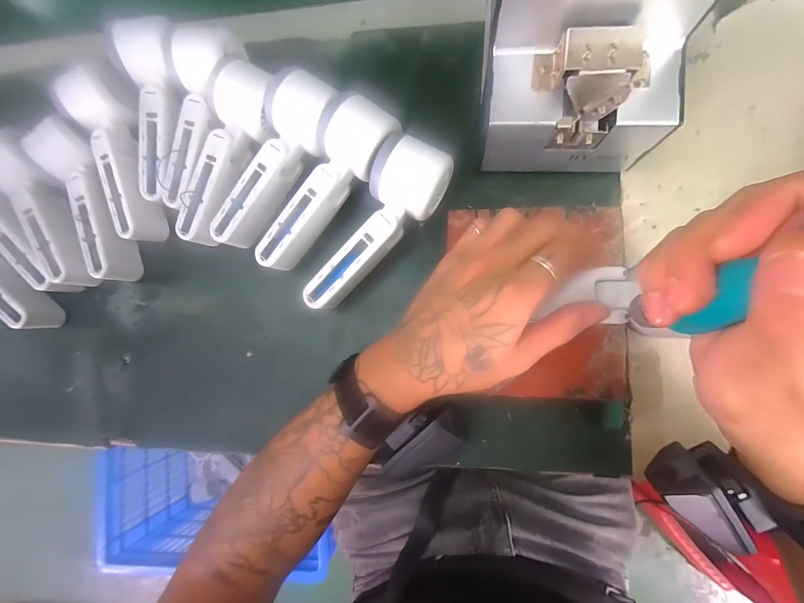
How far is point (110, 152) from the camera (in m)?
0.309
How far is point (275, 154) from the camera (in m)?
0.293
